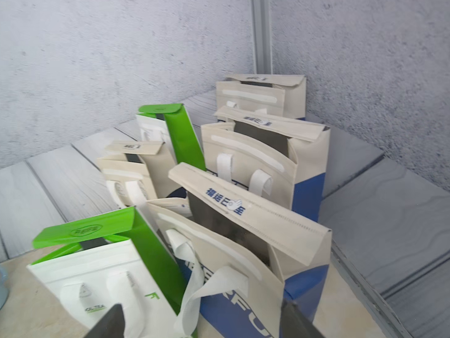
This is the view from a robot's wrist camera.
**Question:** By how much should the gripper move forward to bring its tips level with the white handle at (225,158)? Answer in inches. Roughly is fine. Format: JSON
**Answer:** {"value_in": 10}

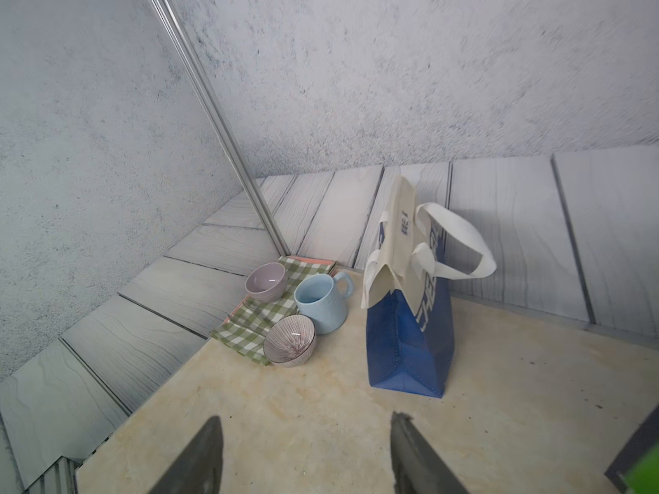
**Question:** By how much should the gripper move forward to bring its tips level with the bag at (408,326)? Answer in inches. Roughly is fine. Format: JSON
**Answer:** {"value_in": 10}

